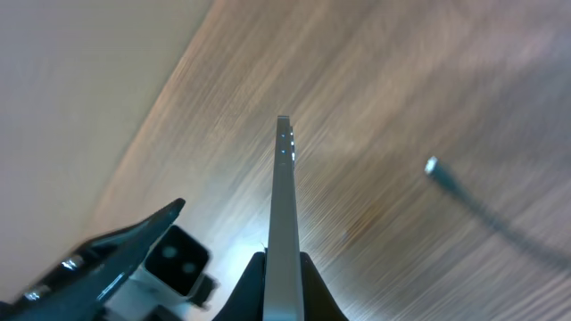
Depth check: is point 118,154 in front of point 452,110 from the camera's point of view? Answer: Nope.
Taking 10 centimeters as the threshold, is point 552,208 beyond it from the camera? Answer: Yep.
So how far away from us is point 341,277 in this picture? Roughly is fine. Answer: ~31 centimeters.
How much distance lies between point 341,277 and point 525,19, point to point? Roughly is fine. Answer: ~30 centimeters.
Does point 20,240 sit beyond the 30 centimeters mark from the camera? Answer: Yep.
Say the depth of point 533,100. Roughly is fine. Answer: ~24 centimeters.
